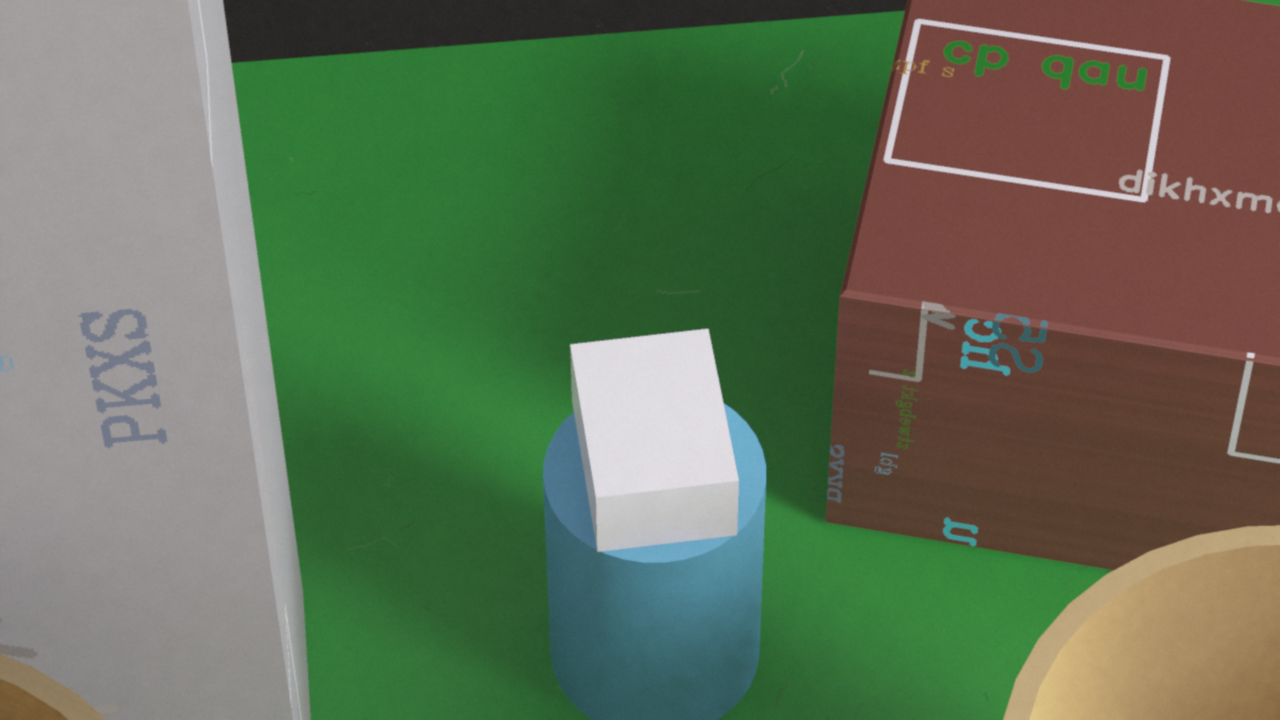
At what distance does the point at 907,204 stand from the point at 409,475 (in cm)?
9.3

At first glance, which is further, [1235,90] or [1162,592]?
[1235,90]

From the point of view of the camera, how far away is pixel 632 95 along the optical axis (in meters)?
0.602

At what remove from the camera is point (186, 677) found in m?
0.451

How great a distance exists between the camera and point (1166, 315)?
1.640 feet

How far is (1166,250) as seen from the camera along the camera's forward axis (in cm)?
50.7

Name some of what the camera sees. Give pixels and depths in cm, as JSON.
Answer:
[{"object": "cylinder", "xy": [653, 600], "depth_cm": 49.5}]

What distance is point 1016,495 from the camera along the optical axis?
0.530m

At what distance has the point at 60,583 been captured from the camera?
0.433 m

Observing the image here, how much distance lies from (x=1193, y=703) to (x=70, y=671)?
0.144 m

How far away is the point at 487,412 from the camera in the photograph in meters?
0.560

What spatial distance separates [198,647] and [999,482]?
13.7 cm

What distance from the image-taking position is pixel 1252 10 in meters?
0.537

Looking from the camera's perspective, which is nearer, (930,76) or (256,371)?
(256,371)

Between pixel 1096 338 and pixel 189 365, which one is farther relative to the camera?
pixel 1096 338

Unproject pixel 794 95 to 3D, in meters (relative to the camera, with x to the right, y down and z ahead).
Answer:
(0.026, -0.045, 0.602)

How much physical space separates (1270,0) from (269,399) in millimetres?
221

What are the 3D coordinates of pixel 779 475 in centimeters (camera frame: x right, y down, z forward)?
(2.2, 1.8, 55.2)
